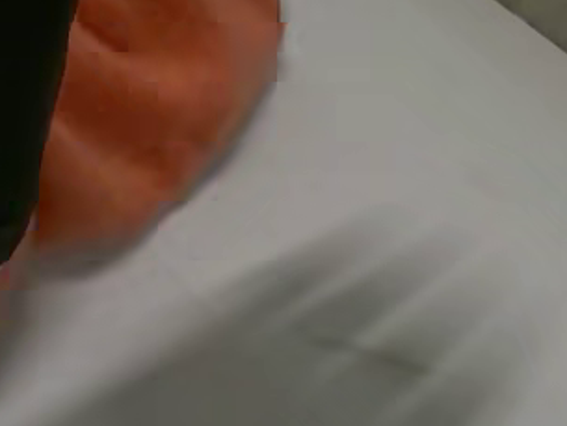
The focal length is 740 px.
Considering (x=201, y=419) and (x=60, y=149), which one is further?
(x=60, y=149)

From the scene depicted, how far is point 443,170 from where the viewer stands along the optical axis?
1.203 feet

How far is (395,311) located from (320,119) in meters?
0.121

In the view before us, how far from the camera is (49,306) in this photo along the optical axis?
0.213m

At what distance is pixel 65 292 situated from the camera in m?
0.219

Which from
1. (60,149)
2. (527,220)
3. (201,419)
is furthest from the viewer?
(527,220)

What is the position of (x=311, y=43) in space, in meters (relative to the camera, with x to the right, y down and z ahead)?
(0.017, -0.095, 0.418)

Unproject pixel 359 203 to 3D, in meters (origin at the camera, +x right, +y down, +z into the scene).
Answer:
(0.033, -0.004, 0.313)

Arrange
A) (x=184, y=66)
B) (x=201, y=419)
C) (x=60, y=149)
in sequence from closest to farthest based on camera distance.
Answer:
(x=201, y=419) → (x=60, y=149) → (x=184, y=66)

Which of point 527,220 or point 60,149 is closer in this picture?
point 60,149

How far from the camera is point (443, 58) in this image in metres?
0.491

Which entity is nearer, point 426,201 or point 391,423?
point 391,423

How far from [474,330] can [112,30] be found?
17.6cm

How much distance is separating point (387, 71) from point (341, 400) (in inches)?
10.04

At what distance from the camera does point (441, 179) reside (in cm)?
35.7

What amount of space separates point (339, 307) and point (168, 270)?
0.060 meters

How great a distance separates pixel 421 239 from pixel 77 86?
148 millimetres

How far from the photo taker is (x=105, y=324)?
215 millimetres

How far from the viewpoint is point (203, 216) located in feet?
0.878

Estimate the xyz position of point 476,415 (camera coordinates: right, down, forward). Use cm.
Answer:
(6.6, 6.9, 24.2)

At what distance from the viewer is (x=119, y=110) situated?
0.261 meters

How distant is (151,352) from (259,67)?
0.166m

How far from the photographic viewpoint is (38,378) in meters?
0.194
